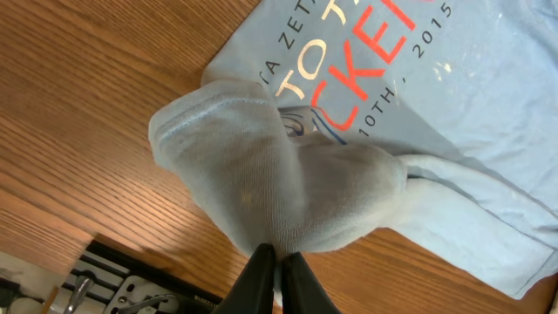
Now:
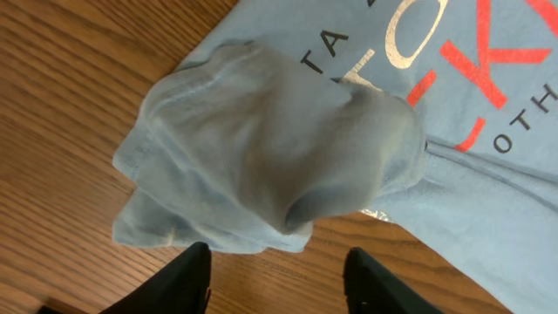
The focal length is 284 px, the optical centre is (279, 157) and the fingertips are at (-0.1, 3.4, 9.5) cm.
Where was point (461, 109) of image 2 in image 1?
[343, 101]
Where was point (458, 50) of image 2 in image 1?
[337, 69]
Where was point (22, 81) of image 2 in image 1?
[97, 91]
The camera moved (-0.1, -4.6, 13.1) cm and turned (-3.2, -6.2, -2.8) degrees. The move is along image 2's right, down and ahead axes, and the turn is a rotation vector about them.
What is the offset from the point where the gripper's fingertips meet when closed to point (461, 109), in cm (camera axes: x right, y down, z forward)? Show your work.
In image 1: (343, 101)
Lens distortion: small
With the camera's turn undone = (343, 101) rotated by (3.2, 6.2, 2.8) degrees = (380, 86)
Shift in x = 380 - 461 = -81 px
Pixels from centre = 380 - 279 = 101 px
Depth = (focal length × move right - pixels from centre × move ahead) / shift = (284 × (-0.1) - 101 × 13.1) / (-81) = (-28.4 - 1323.1) / (-81) = -1351.5 / (-81) = 16.7 cm
Right of the camera = (x - centre x) × depth / focal length = (461 - 279) × 16.7 / 284 = 10.7 cm
Down from the camera = (y - centre y) × depth / focal length = (109 - 157) × 16.7 / 284 = -2.8 cm
From the fingertips = (right, down, depth) - fingertips = (10.7, -2.8, 16.7) - (-0.1, 3.4, 9.5) = (10.8, -6.2, 7.2) cm
Between the fingers? no
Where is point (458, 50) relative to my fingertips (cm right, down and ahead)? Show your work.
In image 1: (337, 69)
Lens distortion: small
With the camera's turn undone = (337, 69) rotated by (3.2, 6.2, 2.8) degrees = (376, 52)
Shift in x = 376 - 458 = -82 px
Pixels from centre = 376 - 279 = 97 px
Depth = (focal length × move right - pixels from centre × move ahead) / shift = (284 × (-0.1) - 97 × 13.1) / (-82) = (-28.4 - 1270.7) / (-82) = -1299.1 / (-82) = 15.8 cm
Right of the camera = (x - centre x) × depth / focal length = (458 - 279) × 15.8 / 284 = 10.0 cm
Down from the camera = (y - centre y) × depth / focal length = (50 - 157) × 15.8 / 284 = -6.0 cm
From the fingertips = (right, down, depth) - fingertips = (10.0, -6.0, 15.8) - (-0.1, 3.4, 9.5) = (10.1, -9.4, 6.3) cm
Between the fingers? no
